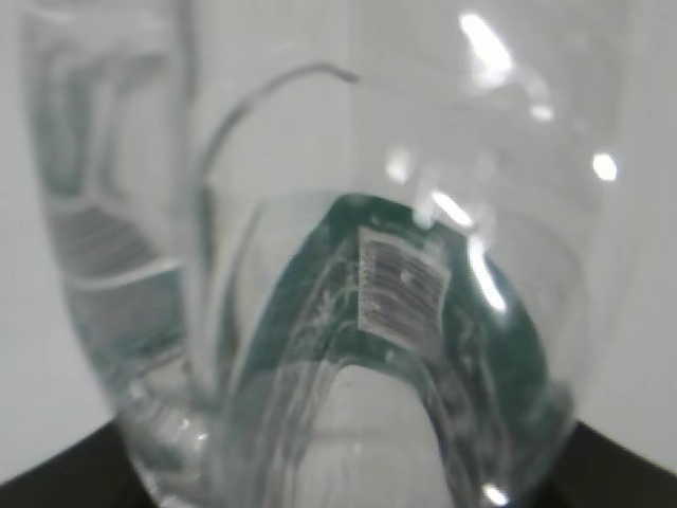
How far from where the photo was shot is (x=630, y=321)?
1.093ft

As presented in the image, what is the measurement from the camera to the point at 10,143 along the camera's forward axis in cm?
27.4

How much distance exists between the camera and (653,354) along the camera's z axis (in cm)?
32.6

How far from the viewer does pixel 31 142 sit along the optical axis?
28.6cm

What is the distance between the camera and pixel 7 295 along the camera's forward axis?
28.4 centimetres

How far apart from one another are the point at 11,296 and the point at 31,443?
0.094 meters

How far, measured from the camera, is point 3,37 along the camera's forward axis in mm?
263

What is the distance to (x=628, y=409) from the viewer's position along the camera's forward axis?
12.73 inches

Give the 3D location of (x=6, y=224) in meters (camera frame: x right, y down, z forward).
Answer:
(-0.178, -0.006, 0.278)

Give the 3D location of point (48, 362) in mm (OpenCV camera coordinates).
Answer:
(-177, 77, 317)

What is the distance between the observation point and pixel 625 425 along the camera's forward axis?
1.053ft

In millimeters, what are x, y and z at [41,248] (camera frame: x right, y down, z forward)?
(-171, 7, 300)

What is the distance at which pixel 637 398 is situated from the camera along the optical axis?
0.324m
